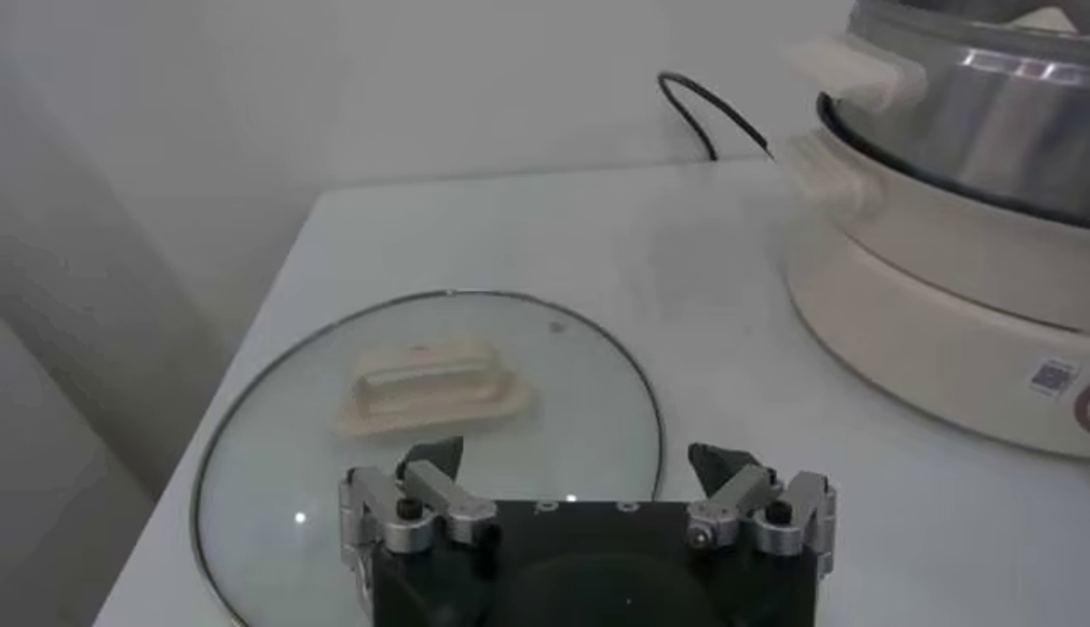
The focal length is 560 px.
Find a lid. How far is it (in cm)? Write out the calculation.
Position in the image: (576, 448)
Edges: (194, 540), (627, 352)
Apparent span = sqrt((627 - 194)**2 + (540 - 352)**2) = 472 px
Physical span ~ 28.7 cm
Distance from the camera = focal length * physical span / apparent span = 560 * 28.7 / 472 = 34.1 cm
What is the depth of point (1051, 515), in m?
0.303
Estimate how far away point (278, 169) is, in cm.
62.0
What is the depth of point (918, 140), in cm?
29.5
